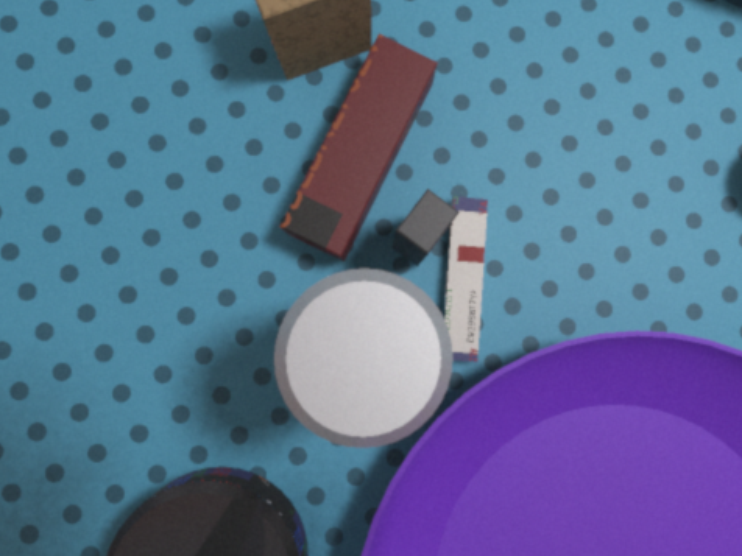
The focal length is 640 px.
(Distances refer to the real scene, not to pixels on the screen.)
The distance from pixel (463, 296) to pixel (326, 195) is 3.2 inches.
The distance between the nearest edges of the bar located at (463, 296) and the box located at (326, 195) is 1.4 inches.
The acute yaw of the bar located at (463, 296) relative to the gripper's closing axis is 86 degrees.
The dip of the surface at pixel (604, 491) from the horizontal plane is 0 degrees.
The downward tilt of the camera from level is 87 degrees.
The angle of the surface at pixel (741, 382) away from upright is 44 degrees.
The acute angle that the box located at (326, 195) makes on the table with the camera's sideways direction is 64 degrees.
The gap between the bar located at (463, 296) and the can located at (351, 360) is 0.4 inches.
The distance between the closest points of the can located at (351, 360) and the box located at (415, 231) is 0.7 inches.
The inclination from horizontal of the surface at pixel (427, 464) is 45 degrees.
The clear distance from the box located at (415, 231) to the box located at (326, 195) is 0.7 inches.
